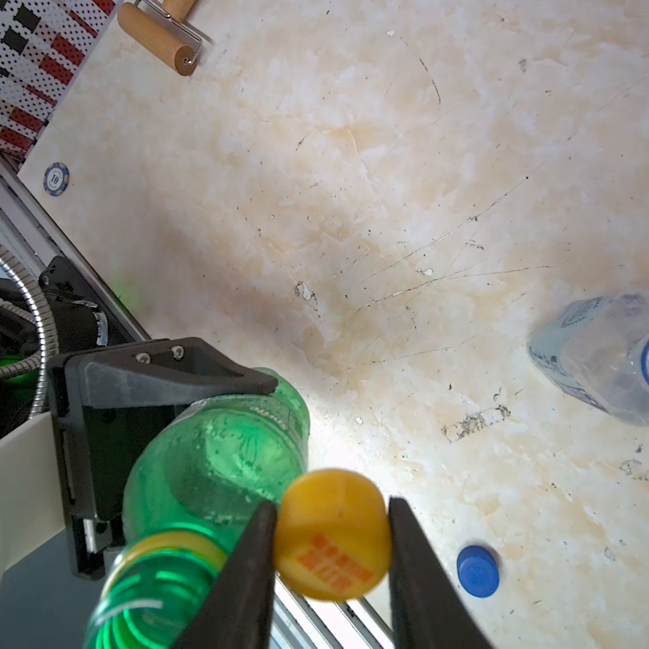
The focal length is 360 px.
1. Do you know how far the fingertips are from the blue cap @ (476, 562)?
Approximately 27 centimetres
2. Determine whether the gripper is lined up with the green bottle to a tolerance of 5 centimetres.
Yes
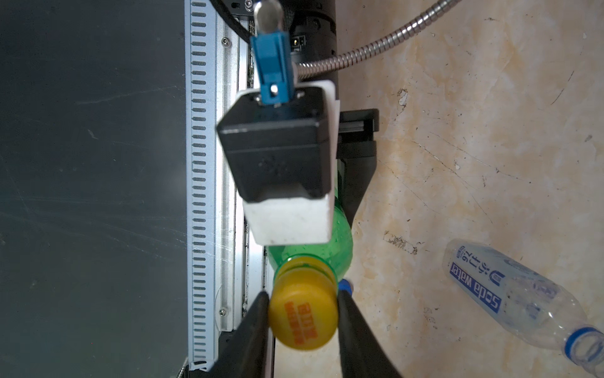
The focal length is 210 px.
3. Do you know how far the fingertips are from the green bottle @ (311, 266)?
Approximately 2 centimetres
